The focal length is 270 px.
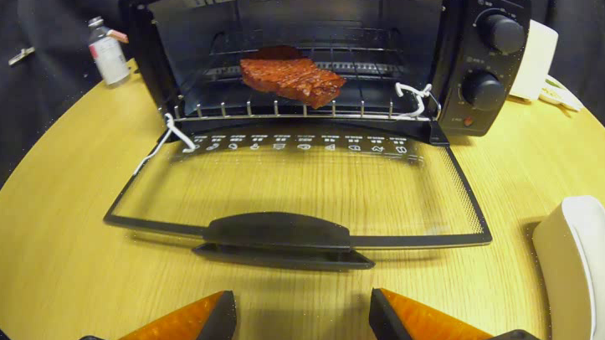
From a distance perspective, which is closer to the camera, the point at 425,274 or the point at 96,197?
the point at 425,274

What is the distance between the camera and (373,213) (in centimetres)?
20.4

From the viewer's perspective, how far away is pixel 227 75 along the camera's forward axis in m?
0.303

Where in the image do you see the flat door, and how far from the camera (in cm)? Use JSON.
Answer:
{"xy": [298, 187], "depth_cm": 22.5}

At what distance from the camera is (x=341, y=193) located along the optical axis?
219mm

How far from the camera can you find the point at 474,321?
0.441 feet

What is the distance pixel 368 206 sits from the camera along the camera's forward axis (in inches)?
8.22

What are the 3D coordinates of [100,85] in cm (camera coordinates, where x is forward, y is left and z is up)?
(45.9, 44.3, 22.3)

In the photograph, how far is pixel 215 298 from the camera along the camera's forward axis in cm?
12.9

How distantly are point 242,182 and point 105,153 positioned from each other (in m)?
0.204

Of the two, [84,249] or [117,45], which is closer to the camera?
[84,249]

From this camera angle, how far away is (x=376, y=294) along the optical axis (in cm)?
13.3

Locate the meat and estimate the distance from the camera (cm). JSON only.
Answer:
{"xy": [292, 79], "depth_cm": 20.1}

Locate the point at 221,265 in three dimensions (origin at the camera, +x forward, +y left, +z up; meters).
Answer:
(0.177, 0.058, -0.077)

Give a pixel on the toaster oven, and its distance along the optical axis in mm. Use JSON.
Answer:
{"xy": [491, 53], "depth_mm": 163}

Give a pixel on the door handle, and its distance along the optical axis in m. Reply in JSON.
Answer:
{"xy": [280, 235], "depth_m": 0.146}

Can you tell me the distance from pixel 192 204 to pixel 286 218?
102mm

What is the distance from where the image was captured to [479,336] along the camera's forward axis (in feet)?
0.239

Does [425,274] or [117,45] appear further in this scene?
[117,45]

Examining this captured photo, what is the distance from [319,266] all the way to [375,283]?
0.136 feet

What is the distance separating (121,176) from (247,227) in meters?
0.191
